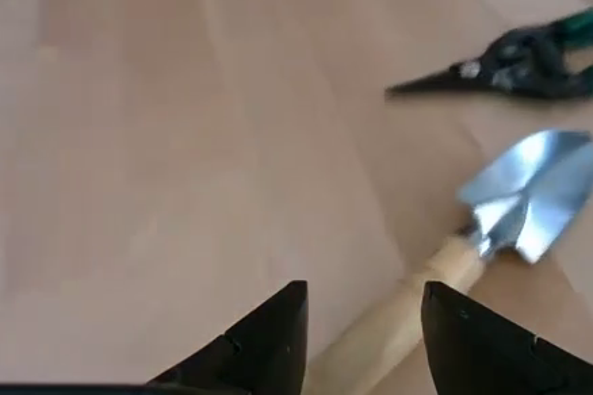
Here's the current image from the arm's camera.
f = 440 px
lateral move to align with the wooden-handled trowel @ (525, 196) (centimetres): right by 6
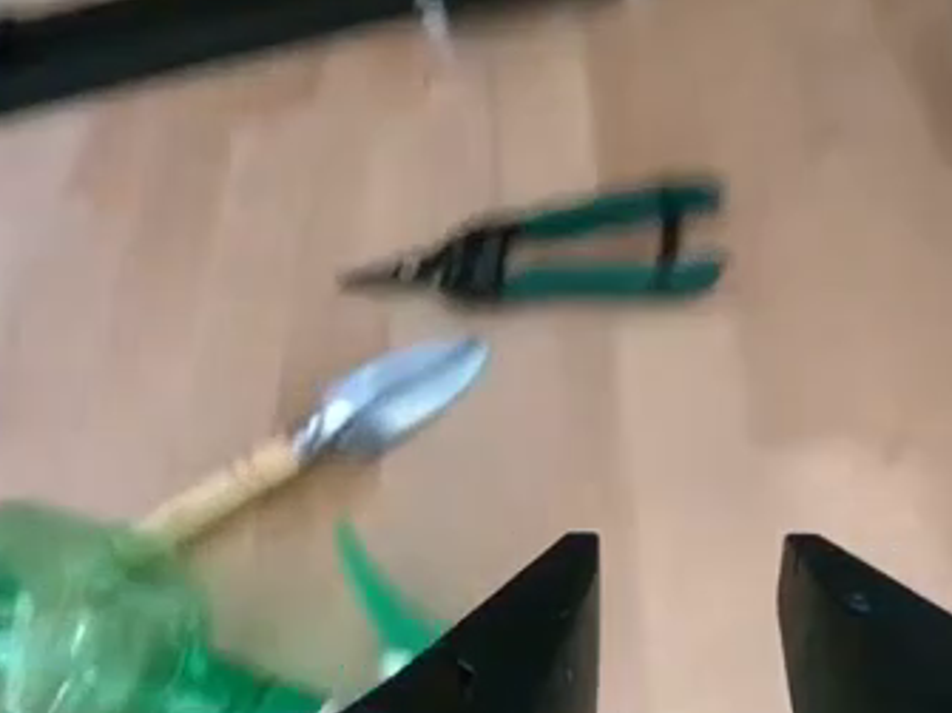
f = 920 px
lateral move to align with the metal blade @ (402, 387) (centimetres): left by 9
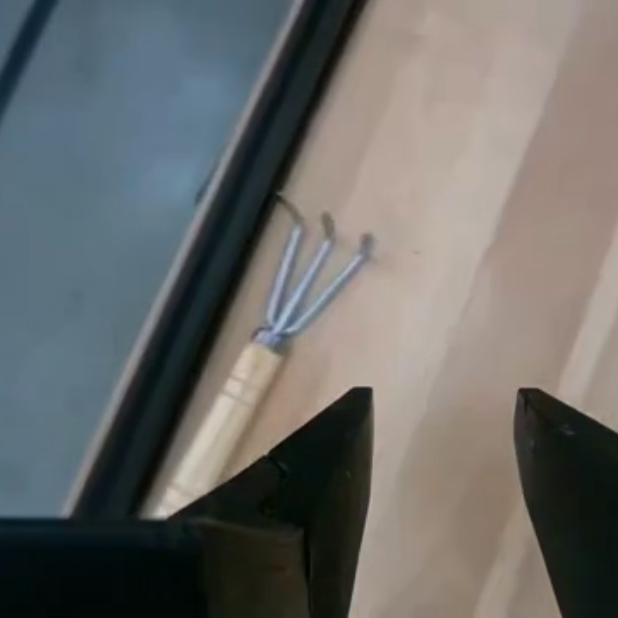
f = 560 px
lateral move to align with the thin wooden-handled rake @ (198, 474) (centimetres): left by 9
